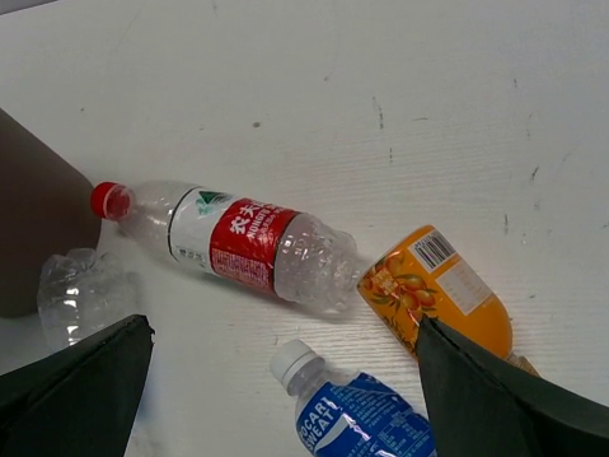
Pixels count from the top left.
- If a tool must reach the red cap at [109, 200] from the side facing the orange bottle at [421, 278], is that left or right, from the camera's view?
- right
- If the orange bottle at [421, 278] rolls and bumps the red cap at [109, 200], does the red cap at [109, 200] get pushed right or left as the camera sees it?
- left
